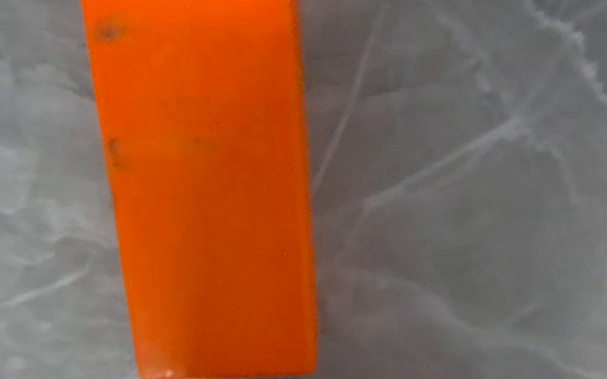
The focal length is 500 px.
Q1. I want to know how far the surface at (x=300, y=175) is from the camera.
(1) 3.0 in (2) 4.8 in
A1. 1

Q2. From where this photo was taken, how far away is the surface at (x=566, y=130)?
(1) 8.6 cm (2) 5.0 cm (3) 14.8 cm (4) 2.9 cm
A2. 1

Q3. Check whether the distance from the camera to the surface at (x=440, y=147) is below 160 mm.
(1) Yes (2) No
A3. 1

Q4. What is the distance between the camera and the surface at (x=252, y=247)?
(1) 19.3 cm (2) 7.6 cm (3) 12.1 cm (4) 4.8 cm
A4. 2

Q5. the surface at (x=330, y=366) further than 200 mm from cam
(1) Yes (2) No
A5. 2

